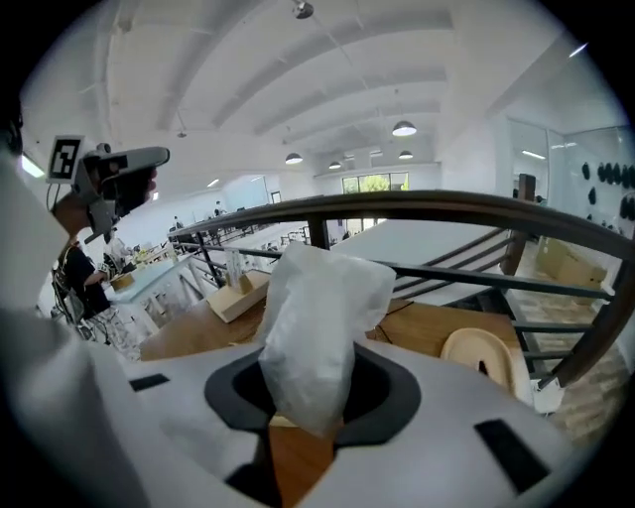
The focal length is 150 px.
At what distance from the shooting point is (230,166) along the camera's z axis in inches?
156.71

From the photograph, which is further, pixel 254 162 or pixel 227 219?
pixel 254 162

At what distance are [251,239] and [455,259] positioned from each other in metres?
5.164

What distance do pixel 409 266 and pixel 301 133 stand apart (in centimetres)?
591.9

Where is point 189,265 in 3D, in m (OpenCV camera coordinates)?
(-1.249, 0.070, 1.211)

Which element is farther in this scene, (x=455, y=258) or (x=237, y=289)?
(x=455, y=258)

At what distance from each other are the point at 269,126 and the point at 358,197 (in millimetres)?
5374

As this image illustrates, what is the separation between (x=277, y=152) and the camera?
16.176 ft

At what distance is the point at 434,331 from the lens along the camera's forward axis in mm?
291

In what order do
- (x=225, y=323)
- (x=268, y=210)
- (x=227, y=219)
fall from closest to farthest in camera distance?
1. (x=225, y=323)
2. (x=268, y=210)
3. (x=227, y=219)

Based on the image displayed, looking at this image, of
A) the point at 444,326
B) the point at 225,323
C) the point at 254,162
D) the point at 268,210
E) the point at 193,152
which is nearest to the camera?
the point at 444,326

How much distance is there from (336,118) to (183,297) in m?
6.010

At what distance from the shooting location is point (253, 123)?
336.3 centimetres

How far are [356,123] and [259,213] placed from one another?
215.35 inches

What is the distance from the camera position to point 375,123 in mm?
3891

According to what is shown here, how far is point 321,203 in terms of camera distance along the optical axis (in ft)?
1.518

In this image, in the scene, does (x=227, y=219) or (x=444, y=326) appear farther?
(x=227, y=219)

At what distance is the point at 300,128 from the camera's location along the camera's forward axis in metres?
4.060

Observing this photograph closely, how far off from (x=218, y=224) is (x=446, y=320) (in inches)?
47.02

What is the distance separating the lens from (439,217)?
304mm

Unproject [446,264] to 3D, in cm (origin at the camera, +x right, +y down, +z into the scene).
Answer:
(140.4, 6.6, 131.8)

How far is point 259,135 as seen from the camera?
13.278 feet

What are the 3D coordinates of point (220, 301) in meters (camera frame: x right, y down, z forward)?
(-0.315, 0.141, 0.436)
